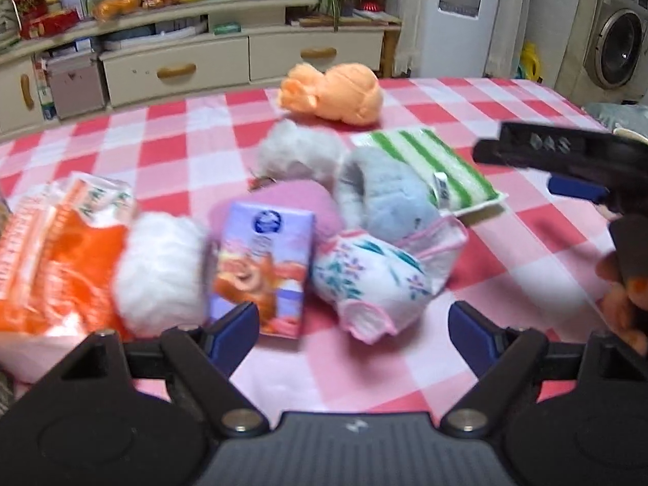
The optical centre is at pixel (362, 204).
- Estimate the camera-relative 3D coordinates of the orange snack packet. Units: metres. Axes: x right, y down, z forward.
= (-0.151, 0.037, 0.136)
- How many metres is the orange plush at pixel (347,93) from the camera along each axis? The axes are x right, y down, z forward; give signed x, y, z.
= (-0.008, -0.121, 0.359)
